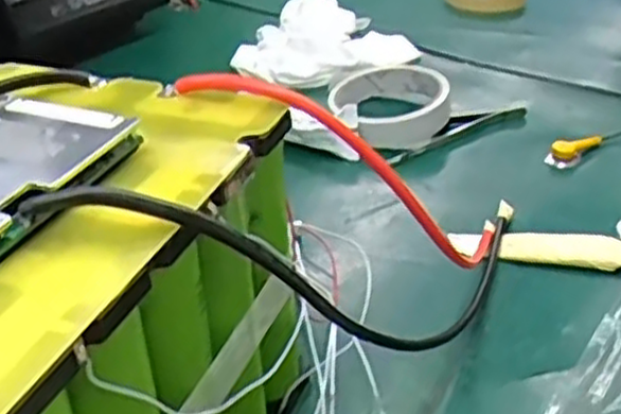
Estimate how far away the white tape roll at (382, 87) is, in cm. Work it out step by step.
Edge pixels: (329, 107), (451, 107)
Real size: about 9.2 cm
Size in pixels = 451 - 329 = 122 px
Focal length: about 810 px
Distance from the camera = focal length * real size / size in pixels = 810 * 9.2 / 122 = 61.1 cm
